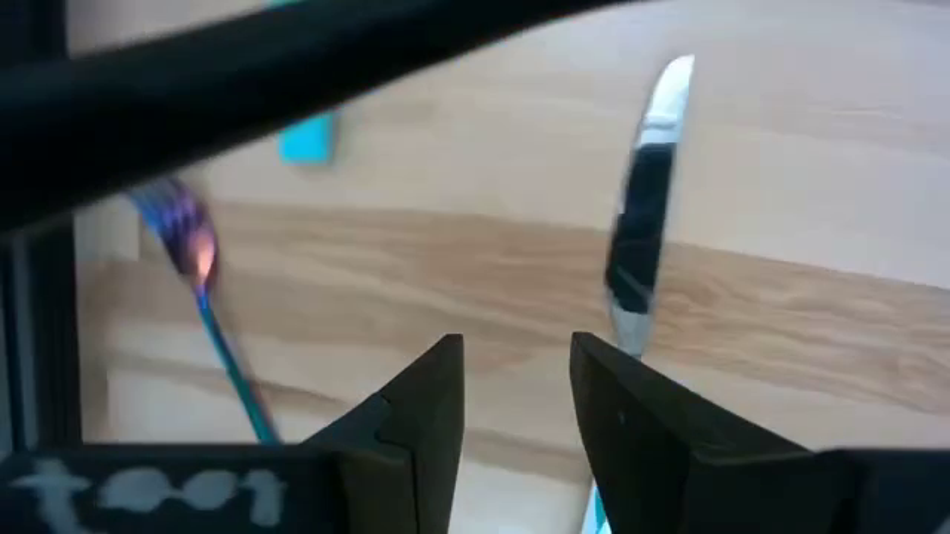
A graduated filter darkens the photo progressively toward its top edge. Which of the teal-handled knife at (644, 223) or the teal-handled fork at (208, 310) gets darkened more? Return JSON.
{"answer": "the teal-handled knife"}

Which word wrongly describes where the teal-handled knife at (644, 223) is relative to the teal-handled fork at (208, 310), left or right? Return JSON.
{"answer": "left"}

Suppose an object were set at the exact midpoint of the teal-handled knife at (644, 223) and the teal-handled fork at (208, 310). Would it show up left of the teal-handled knife at (644, 223) in the image? Return JSON.
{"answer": "yes"}

